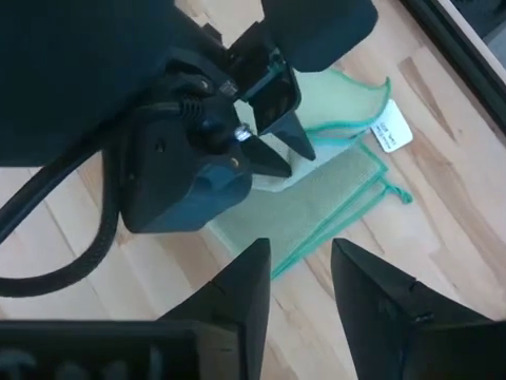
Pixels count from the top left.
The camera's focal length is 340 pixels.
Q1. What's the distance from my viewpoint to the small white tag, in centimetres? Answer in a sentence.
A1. The depth at the small white tag is 35.8 cm.

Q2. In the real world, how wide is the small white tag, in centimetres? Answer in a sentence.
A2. To grasp the small white tag, the gripper must open about 3.5 cm.

